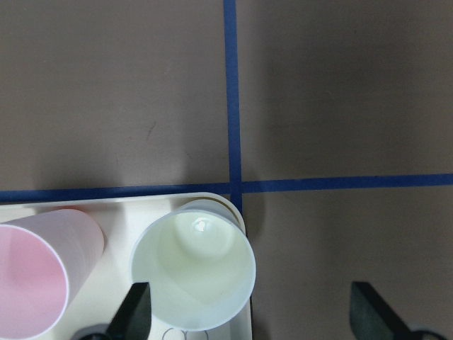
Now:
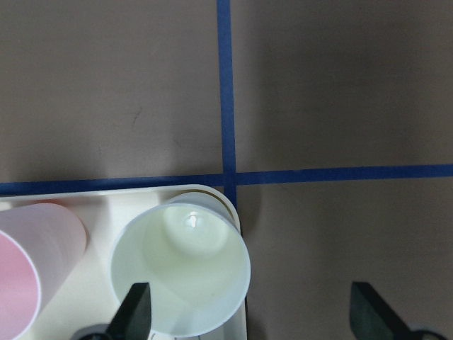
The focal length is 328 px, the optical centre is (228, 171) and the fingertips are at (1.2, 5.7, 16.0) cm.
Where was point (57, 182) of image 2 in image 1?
[77, 190]
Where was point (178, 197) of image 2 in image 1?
[189, 204]
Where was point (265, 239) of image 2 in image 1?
[268, 243]
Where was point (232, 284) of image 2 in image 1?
[238, 284]
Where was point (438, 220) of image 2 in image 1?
[431, 226]
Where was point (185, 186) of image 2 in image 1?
[195, 194]
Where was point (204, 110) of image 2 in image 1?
[212, 125]
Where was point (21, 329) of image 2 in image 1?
[49, 324]
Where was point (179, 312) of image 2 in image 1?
[191, 308]
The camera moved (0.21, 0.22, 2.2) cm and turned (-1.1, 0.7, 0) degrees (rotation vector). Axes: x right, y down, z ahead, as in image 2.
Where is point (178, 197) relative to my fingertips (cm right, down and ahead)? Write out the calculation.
In image 1: (189, 204)
Lens distortion: small
With the camera's turn undone = (189, 204) rotated by (1.1, -0.7, 0) degrees = (185, 198)
Shift in x = 185 − 178 = 7 px, too small to triangulate
Estimated depth ≈ 24.0 cm
Right of the camera = (x − centre x) × depth ÷ focal length = (178 − 228) × 24.0 ÷ 328 = -3.7 cm
Down from the camera = (y − centre y) × depth ÷ focal length = (197 − 171) × 24.0 ÷ 328 = 1.9 cm
From the fingertips = (right, down, depth) − fingertips = (-3.7, 1.9, 24.0) − (1.2, 5.7, 16.0) = (-4.9, -3.8, 8.0) cm
Between the fingers? no
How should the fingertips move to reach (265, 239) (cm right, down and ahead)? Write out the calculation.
In image 1: (268, 243)
Lens distortion: small
With the camera's turn undone = (268, 243) rotated by (1.1, -0.7, 0) degrees = (264, 236)
Shift in y = 236 − 239 = -3 px, too small to triangulate
Estimated depth ≈ 26.2 cm
Right of the camera = (x − centre x) × depth ÷ focal length = (265 − 228) × 26.2 ÷ 328 = 3.0 cm
Down from the camera = (y − centre y) × depth ÷ focal length = (239 − 171) × 26.2 ÷ 328 = 5.4 cm
From the fingertips = (right, down, depth) − fingertips = (3.0, 5.4, 26.2) − (1.2, 5.7, 16.0) = (1.8, -0.3, 10.2) cm
Between the fingers? no
